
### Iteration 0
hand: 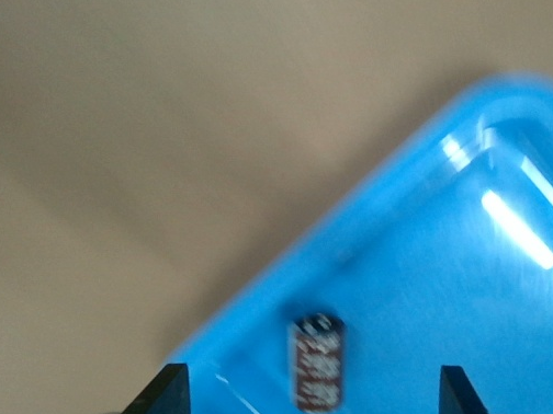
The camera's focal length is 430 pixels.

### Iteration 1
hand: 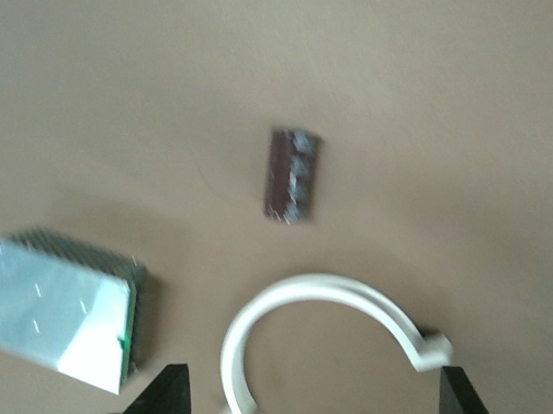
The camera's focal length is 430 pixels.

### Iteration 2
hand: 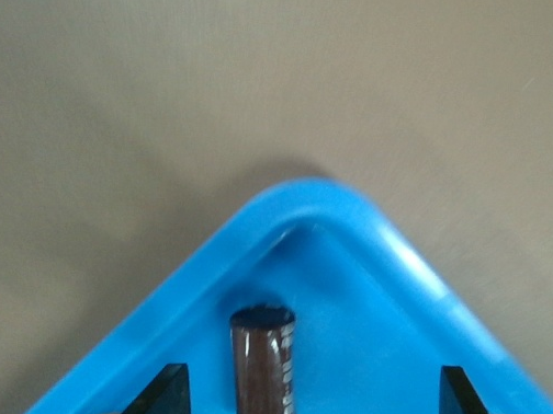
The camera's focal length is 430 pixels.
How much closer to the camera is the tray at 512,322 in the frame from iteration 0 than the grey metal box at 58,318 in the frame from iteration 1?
10.5 cm.
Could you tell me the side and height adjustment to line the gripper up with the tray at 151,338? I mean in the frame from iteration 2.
Left 6.5 cm, up 1.8 cm.
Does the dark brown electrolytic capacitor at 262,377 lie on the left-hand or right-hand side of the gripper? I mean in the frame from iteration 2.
Left.
